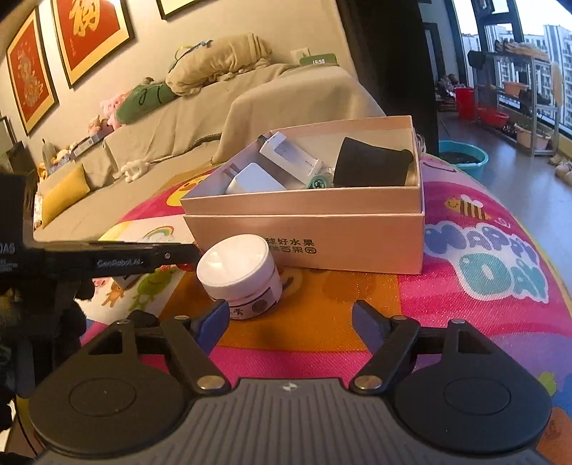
Input: Camera distance of the surface at x=459, y=285?
Options: 0.08 meters | 0.15 meters | 0.55 meters | 0.29 meters
Output: 0.15 meters
Input: Camera distance of the surface at x=170, y=72?
Options: 0.68 meters | 0.96 meters
Output: 0.96 meters
Input: Camera distance of the surface at x=459, y=241?
Options: 0.36 meters | 0.19 meters
Output: 0.19 meters
Input: Camera distance of the surface at x=124, y=95?
Options: 0.63 meters | 0.35 meters | 0.19 meters | 1.15 meters
Output: 1.15 meters
Input: Camera distance of the surface at x=461, y=196?
Options: 1.95 meters | 0.48 meters | 0.24 meters | 0.96 meters
Output: 0.24 meters
Input: Camera distance of the surface at x=152, y=232?
Options: 0.54 meters | 0.35 meters
Output: 0.35 meters
